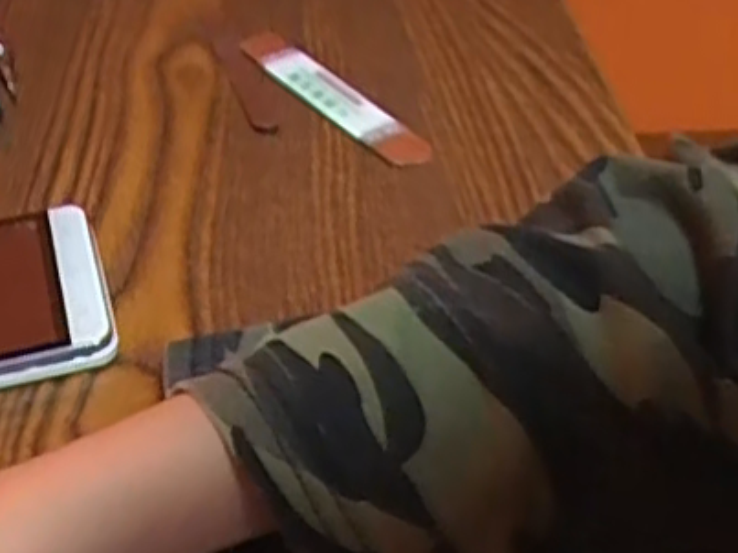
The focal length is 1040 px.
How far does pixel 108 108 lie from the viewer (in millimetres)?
432

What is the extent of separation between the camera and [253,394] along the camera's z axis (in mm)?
239

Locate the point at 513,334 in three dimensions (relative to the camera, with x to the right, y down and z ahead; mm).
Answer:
(35, 14, 253)

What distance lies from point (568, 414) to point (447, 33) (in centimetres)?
27.2

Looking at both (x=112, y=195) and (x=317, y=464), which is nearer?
(x=317, y=464)

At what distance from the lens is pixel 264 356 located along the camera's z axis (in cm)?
25.1

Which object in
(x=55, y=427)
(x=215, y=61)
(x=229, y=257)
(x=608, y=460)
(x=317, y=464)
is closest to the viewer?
(x=317, y=464)

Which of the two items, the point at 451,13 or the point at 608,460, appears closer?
the point at 608,460

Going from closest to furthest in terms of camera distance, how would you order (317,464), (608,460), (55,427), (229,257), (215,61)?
(317,464) < (608,460) < (55,427) < (229,257) < (215,61)

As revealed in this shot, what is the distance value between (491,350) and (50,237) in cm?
17.1

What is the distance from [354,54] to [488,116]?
7.3 centimetres

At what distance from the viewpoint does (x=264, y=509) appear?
0.23 meters

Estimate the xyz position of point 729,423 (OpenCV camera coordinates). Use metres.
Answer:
(0.091, 0.037, 0.264)

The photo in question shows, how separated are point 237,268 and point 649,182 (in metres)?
0.14

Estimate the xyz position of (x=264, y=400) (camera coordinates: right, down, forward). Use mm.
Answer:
(-24, 28, 238)

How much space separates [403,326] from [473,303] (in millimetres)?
19

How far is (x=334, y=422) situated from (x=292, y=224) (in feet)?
0.49

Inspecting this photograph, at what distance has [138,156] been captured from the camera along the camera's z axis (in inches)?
15.97

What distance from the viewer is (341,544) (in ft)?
0.76

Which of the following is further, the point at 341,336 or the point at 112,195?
the point at 112,195

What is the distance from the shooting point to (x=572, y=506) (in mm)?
257

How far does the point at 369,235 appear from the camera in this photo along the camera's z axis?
1.219 feet

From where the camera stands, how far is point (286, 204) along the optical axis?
0.39 m
